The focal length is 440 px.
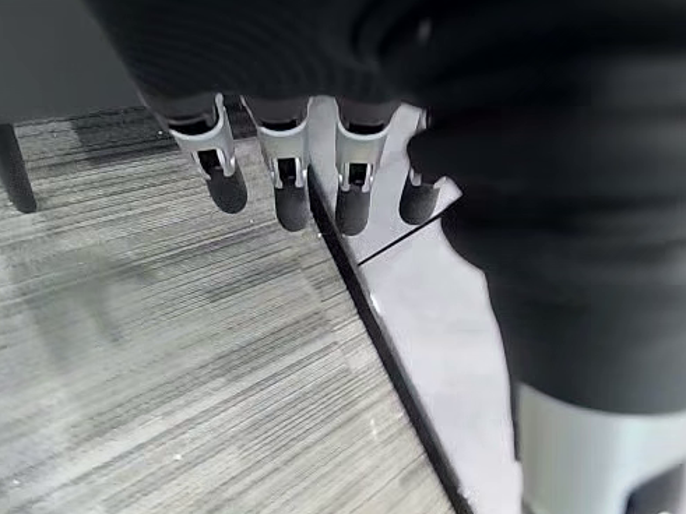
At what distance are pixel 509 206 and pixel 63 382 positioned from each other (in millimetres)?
568

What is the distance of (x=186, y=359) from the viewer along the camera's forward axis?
1.860ft

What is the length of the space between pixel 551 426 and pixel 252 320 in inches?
23.25

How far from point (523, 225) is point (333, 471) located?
65.0 centimetres

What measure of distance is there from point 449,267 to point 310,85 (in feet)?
1.690

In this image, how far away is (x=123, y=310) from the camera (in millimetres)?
546

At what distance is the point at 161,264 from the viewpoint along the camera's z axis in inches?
23.28

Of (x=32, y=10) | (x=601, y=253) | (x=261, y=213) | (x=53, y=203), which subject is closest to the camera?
(x=601, y=253)

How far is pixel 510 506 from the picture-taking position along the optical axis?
60.4 cm

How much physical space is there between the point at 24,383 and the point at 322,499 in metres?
0.407

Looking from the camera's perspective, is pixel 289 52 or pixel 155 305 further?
pixel 155 305

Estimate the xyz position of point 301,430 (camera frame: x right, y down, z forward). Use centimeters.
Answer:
(-6.1, 25.6, 61.8)

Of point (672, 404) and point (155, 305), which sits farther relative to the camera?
point (155, 305)

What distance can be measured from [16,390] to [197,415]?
20.1cm

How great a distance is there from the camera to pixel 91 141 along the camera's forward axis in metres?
0.596

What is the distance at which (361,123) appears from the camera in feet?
0.402

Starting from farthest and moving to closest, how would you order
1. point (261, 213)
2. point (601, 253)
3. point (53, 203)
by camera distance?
point (261, 213)
point (53, 203)
point (601, 253)

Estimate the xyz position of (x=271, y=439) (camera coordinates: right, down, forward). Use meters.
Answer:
(-0.100, 0.257, 0.592)

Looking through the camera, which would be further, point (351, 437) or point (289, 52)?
point (351, 437)

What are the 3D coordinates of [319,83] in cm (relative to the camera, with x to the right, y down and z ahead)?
(-0.4, -2.8, 7.2)

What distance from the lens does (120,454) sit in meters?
0.491

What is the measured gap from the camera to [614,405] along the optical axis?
2.60 inches

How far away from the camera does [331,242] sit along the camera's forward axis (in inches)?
28.89
